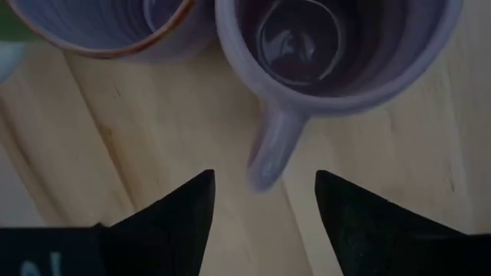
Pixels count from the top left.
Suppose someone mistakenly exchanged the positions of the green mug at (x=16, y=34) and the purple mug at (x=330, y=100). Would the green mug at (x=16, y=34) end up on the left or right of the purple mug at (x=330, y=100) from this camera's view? right
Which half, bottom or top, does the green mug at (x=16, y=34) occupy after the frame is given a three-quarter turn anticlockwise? top
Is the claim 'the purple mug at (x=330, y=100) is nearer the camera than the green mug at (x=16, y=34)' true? yes
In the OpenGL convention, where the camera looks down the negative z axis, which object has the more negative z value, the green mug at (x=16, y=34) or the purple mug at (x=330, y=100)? the green mug
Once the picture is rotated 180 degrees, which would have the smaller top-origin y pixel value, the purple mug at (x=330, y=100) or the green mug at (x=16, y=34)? the purple mug
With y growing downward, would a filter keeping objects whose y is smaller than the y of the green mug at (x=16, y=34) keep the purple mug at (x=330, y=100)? no
